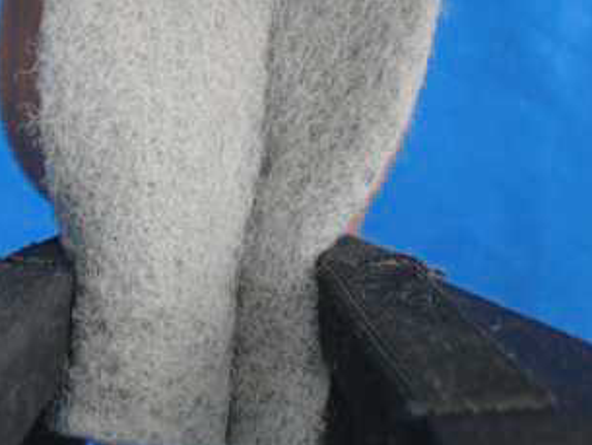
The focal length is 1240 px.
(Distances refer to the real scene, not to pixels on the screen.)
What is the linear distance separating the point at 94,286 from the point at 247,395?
1.8 centimetres

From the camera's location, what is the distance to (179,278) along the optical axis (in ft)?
0.363

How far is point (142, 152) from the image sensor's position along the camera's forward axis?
111 mm

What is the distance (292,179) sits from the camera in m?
0.114

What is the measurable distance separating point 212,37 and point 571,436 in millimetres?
50

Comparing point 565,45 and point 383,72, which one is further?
point 565,45

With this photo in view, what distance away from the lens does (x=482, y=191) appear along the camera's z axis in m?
0.279

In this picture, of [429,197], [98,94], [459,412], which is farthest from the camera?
[429,197]

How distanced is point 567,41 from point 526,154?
28 millimetres

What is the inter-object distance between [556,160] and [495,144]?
1.4 centimetres

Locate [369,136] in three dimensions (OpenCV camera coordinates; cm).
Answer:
(0.7, -0.8, 11.5)

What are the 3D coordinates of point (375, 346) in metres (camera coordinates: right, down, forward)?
(0.006, 0.010, 0.099)

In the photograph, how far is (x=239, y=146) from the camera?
0.113m

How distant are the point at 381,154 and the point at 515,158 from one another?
171mm

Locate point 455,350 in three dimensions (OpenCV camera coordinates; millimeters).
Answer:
(12, 10, 97)

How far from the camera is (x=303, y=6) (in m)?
0.114

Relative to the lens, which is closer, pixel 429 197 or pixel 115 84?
pixel 115 84

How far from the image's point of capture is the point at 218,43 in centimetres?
11.2

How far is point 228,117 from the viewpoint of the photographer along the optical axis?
0.112 m

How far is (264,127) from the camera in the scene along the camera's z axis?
0.115 meters

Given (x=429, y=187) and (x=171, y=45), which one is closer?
(x=171, y=45)

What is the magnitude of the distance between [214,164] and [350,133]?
0.013 m

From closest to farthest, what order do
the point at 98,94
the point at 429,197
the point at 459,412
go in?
the point at 459,412, the point at 98,94, the point at 429,197
